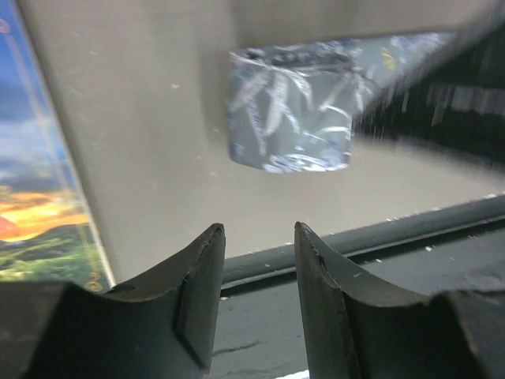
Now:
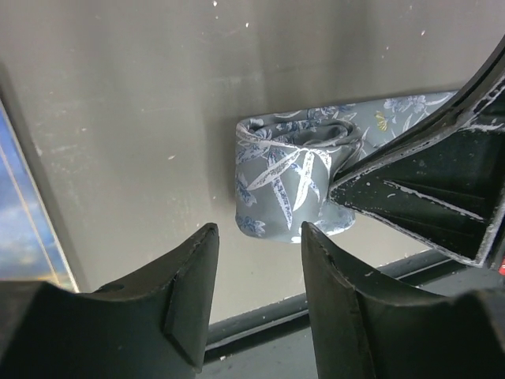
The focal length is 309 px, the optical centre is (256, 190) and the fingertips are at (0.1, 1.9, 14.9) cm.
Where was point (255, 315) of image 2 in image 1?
[257, 261]
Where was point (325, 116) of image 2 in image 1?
[327, 50]
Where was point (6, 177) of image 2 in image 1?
[22, 92]
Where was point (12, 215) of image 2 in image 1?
[28, 130]
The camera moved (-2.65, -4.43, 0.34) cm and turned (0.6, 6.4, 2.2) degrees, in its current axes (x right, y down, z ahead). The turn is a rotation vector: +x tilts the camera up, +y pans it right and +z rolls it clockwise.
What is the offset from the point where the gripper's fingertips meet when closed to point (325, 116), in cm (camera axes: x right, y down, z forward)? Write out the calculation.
In image 1: (327, 50)
Lens distortion: small
With the camera's turn undone = (327, 50) rotated by (-0.6, -6.4, -2.2) degrees = (286, 54)
Disparity in y = 54 - 116 = -62 px
Pixels from centre = 54 - 190 = -136 px
Depth = (focal length · move down - pixels from centre · move ahead) / disparity = (309 · (-4.43) - (-136) · 0.34) / (-62) = (-1368.87 - (-46.24)) / (-62) = -1322.63 / (-62) = 21.3 cm
Right of the camera = (x - centre x) · depth / focal length = (325 - 256) · 21.3 / 309 = 4.8 cm
Down from the camera = (y - centre y) · depth / focal length = (116 - 190) · 21.3 / 309 = -5.1 cm
Offset = (right, down, depth) - fingertips = (4.8, -5.1, 21.3) - (0.1, 1.9, 14.9) = (4.7, -7.0, 6.4) cm
Is that point where the fingertips would close? no
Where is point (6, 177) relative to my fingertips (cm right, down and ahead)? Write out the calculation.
In image 1: (22, 92)
Lens distortion: small
With the camera's turn undone = (22, 92) rotated by (-0.6, -6.4, -2.2) degrees = (-41, 97)
Disparity in y = 97 - 177 = -80 px
Pixels from centre = 97 - 190 = -93 px
Depth = (focal length · move down - pixels from centre · move ahead) / disparity = (309 · (-4.43) - (-93) · 0.34) / (-80) = (-1368.87 - (-31.62)) / (-80) = -1337.25 / (-80) = 16.7 cm
Right of the camera ≈ -13.7 cm
Down from the camera ≈ -0.7 cm
Offset = (right, down, depth) - fingertips = (-13.7, -0.7, 16.7) - (0.1, 1.9, 14.9) = (-13.8, -2.6, 1.8) cm
Is that point where the fingertips would close? no
